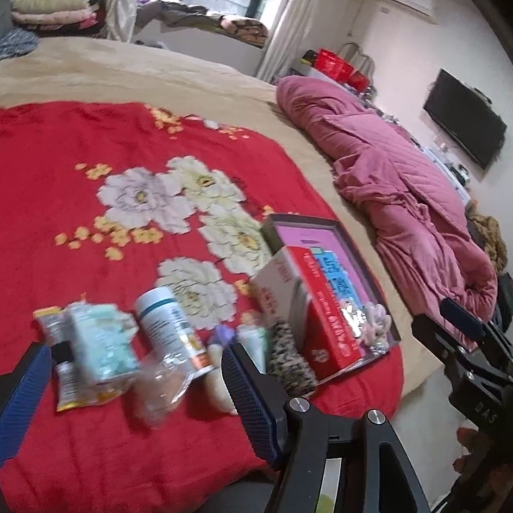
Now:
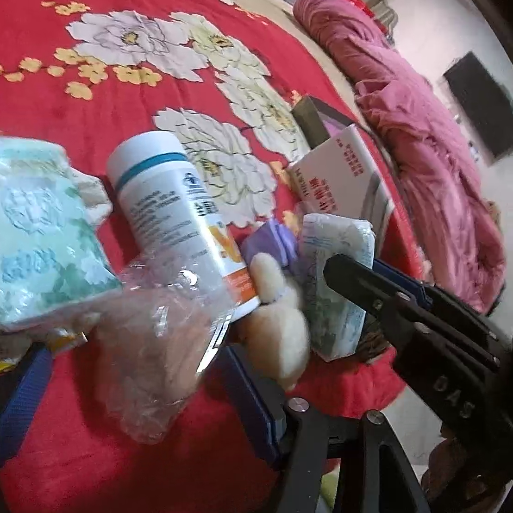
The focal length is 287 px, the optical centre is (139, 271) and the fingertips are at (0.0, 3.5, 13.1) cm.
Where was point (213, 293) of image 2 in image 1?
[185, 365]
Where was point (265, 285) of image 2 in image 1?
[213, 360]
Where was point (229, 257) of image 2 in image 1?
[194, 348]
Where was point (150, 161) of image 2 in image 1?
[155, 305]
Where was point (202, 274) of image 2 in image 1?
[179, 357]
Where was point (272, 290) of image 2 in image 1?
[216, 362]
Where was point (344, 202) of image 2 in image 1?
[281, 301]
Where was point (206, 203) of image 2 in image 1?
[182, 323]
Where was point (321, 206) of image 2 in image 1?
[268, 305]
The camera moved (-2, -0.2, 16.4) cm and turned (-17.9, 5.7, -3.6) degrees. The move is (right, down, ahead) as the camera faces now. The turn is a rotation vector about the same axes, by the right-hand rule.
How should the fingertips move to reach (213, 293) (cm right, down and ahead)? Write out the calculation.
Match in image 1: (185, 365)
Lens distortion: small
With the camera's turn undone = (185, 365) rotated by (17.9, -5.7, 3.6) degrees = (151, 273)
Parallax in x = 151 - 213 = -62 px
Pixels from centre = 151 - 139 = 12 px
Depth = (focal length * move right - pixels from centre * move ahead) / parallax = (287 * (-2) - 12 * 16.4) / (-62) = (-574 - 196.8) / (-62) = -770.8 / (-62) = 12.4 cm
Right of the camera = (x - centre x) * depth / focal length = (213 - 139) * 12.4 / 287 = 3.2 cm
Down from the camera = (y - centre y) * depth / focal length = (293 - 271) * 12.4 / 287 = 1.0 cm
Offset = (right, down, depth) - fingertips = (3.2, 1.0, 12.4) - (0.0, 3.5, 13.1) = (3.2, -2.5, -0.7) cm
Between the fingers? no
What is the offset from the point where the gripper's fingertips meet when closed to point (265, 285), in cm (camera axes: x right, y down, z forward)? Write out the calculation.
Match in image 1: (213, 360)
Lens distortion: small
With the camera's turn undone = (213, 360) rotated by (17.9, -5.7, 3.6) degrees = (178, 270)
Parallax in x = 178 - 265 = -87 px
Pixels from centre = 178 - 139 = 39 px
Depth = (focal length * move right - pixels from centre * move ahead) / parallax = (287 * (-2) - 39 * 16.4) / (-87) = (-574 - 639.6) / (-87) = -1213.6 / (-87) = 13.9 cm
Right of the camera: about 6.5 cm
Down from the camera: about 0.8 cm
Offset = (right, down, depth) - fingertips = (6.5, 0.8, 13.9) - (0.0, 3.5, 13.1) = (6.5, -2.7, 0.8) cm
Between the fingers? no
